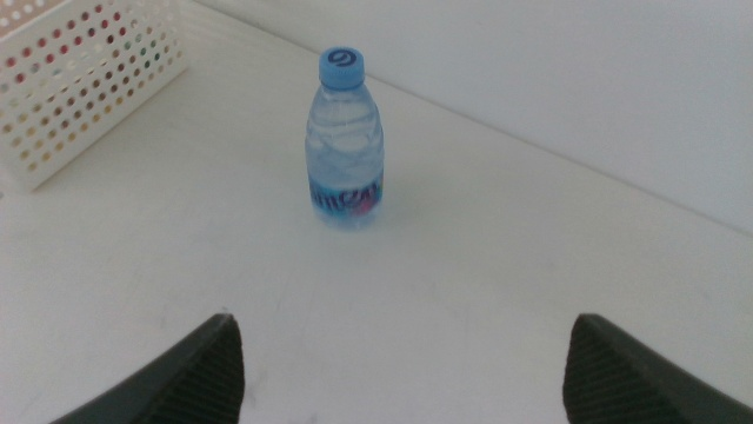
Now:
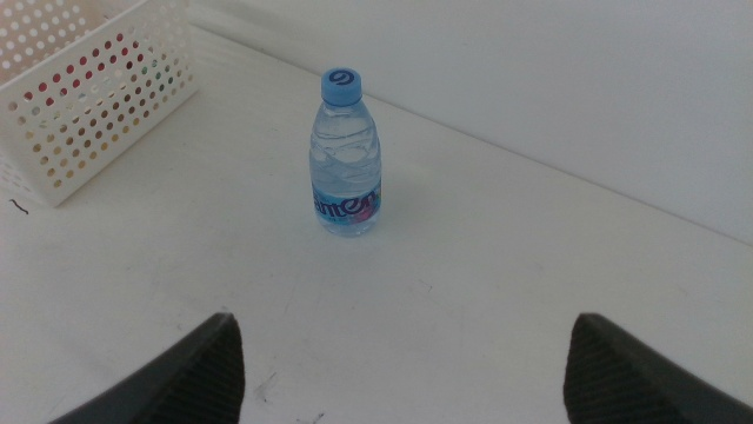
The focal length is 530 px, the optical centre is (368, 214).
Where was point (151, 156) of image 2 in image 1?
[135, 138]
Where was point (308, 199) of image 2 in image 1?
[304, 189]
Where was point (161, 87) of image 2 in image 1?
[147, 64]
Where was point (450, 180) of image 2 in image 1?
[456, 170]
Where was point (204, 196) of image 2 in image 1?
[191, 183]
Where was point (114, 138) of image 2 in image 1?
[95, 118]
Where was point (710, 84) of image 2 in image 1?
[746, 72]
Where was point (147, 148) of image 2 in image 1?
[131, 130]
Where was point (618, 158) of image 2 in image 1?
[639, 150]
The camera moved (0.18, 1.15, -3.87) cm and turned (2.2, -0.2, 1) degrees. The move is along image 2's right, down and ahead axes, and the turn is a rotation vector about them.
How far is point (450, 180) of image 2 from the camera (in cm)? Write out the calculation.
In image 1: (456, 170)
Lens distortion: small
Without the rotation = (456, 170) rotated by (-2.2, 0.2, -1) degrees = (457, 189)
Shift in y = 189 − 180 = 9 px, too small to triangulate
Depth ≈ 58.0 cm
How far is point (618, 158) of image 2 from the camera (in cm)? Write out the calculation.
In image 1: (639, 150)
Lens distortion: small
Without the rotation = (639, 150) rotated by (-2.2, 0.2, -1) degrees = (639, 166)
Shift in x = 639 − 618 = 21 px
Pixels from centre = 639 − 368 = 271 px
Depth = (focal length × move right − pixels from centre × move ahead) ÷ shift = (530 × 0.18 − 271 × (-3.87)) ÷ 21 = (95.4 − (-1048.77)) ÷ 21 = 1144.17 ÷ 21 = 54.5 cm
